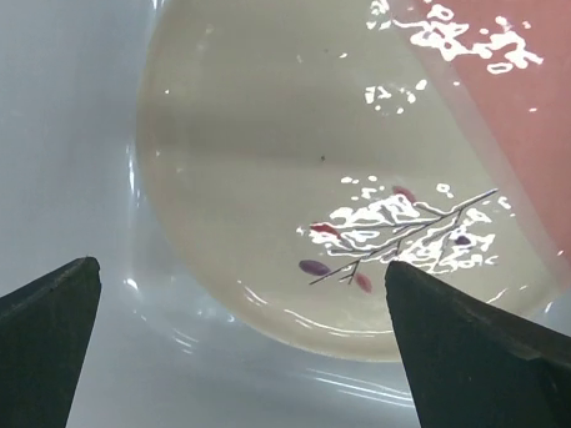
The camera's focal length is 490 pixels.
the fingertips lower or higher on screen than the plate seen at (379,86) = lower
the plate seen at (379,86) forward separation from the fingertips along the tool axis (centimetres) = 9
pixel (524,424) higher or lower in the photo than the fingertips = lower
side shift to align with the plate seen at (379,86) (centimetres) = 6 to the right
